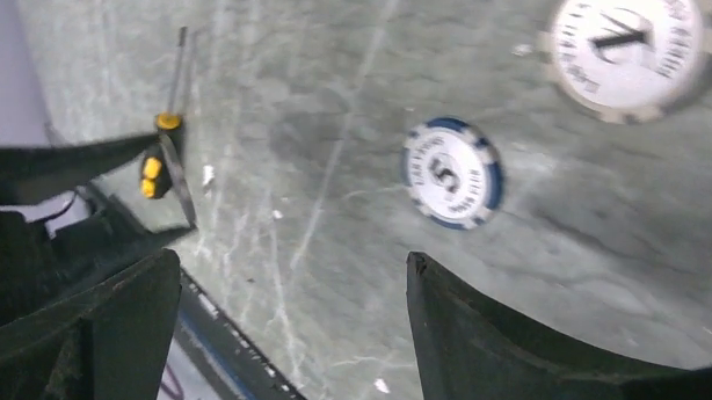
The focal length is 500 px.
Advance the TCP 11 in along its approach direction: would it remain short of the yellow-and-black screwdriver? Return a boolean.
false

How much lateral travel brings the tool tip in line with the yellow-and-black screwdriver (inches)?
3.6 in to the left

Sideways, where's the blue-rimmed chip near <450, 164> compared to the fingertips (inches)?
2.1 in to the right

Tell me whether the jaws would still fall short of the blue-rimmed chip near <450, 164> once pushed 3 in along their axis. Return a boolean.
false

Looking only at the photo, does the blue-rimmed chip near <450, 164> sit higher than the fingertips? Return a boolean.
true

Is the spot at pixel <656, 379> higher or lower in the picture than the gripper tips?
lower

